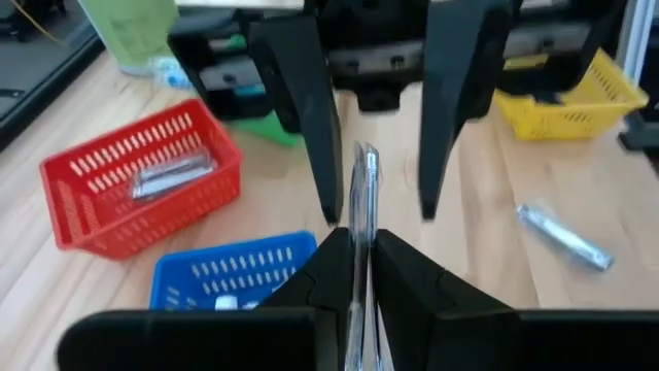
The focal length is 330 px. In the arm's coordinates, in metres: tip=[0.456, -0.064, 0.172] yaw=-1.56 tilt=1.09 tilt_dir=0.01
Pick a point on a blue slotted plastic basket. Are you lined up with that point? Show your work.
Blue slotted plastic basket: pixel (241, 269)
Spot straight below the gripper: below the image
Error right in the image ≈ -0.082 m
Error up in the image ≈ 0.066 m
Image right, in the arm's axes = (cos(yaw), sin(yaw)) = (cos(-1.56), sin(-1.56)) = (0.011, -1.000)
Image up, in the arm's axes = (-sin(yaw), cos(yaw)) = (1.000, 0.011)
Move = error right * image right + error up * image up = -0.082 * (0.011, -1.000) + 0.066 * (1.000, 0.011) = (0.065, 0.083) m
New position = tip + move = (0.456, -0.064) + (0.065, 0.083) = (0.521, 0.019) m
Distance to move = sqrt(0.065^2 + 0.083^2) = 0.105 m
Lined up (within 0.02 m)? 0.105 >= 0.02, so no
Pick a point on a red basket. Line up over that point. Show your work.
Red basket: pixel (166, 135)
Spot straight below the gripper: below the image
Error right in the image ≈ -0.187 m
Error up in the image ≈ 0.215 m
Image right, in the arm's axes = (cos(yaw), sin(yaw)) = (cos(-1.56), sin(-1.56)) = (0.011, -1.000)
Image up, in the arm's axes = (-sin(yaw), cos(yaw)) = (1.000, 0.011)
Move = error right * image right + error up * image up = -0.187 * (0.011, -1.000) + 0.215 * (1.000, 0.011) = (0.213, 0.189) m
New position = tip + move = (0.456, -0.064) + (0.213, 0.189) = (0.669, 0.125) m
Distance to move = sqrt(0.213^2 + 0.189^2) = 0.285 m
Lined up before moving (within 0.02 m)? 0.285 >= 0.02, so no
